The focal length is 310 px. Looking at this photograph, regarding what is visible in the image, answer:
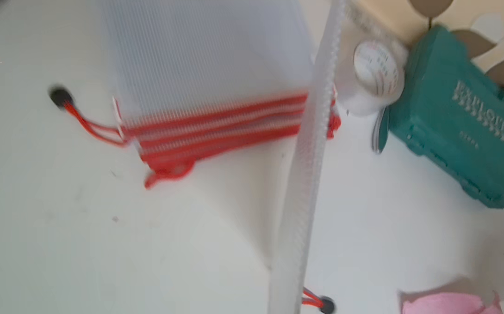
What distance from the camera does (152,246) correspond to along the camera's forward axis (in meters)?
0.322

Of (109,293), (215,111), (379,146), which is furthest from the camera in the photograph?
(379,146)

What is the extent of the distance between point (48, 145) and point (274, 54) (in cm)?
25.7

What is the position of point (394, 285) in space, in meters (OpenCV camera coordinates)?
(0.190, 0.160, 0.388)

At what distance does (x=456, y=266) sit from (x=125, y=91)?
49.1cm

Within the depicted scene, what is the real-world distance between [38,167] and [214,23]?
0.233 meters

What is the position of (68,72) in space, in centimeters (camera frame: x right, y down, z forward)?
(-17.9, -7.8, 33.6)

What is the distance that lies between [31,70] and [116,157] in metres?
0.107

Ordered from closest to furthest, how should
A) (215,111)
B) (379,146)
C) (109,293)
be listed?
1. (109,293)
2. (215,111)
3. (379,146)

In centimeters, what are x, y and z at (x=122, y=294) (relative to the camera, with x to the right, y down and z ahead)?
(-11.8, 12.0, 30.6)

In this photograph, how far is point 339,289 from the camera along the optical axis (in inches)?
14.40

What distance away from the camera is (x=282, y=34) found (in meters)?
0.408

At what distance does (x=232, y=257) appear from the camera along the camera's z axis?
340 mm

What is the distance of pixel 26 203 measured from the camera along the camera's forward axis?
303 mm

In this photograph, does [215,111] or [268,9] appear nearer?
[215,111]

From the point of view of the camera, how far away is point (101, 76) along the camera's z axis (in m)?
0.344

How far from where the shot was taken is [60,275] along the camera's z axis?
0.297 m

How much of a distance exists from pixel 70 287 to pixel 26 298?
3.1 cm

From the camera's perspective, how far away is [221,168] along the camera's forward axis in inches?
14.07

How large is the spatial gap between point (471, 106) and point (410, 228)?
19.7cm

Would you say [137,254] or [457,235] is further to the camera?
[457,235]

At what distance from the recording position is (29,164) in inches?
12.20

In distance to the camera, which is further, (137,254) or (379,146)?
(379,146)
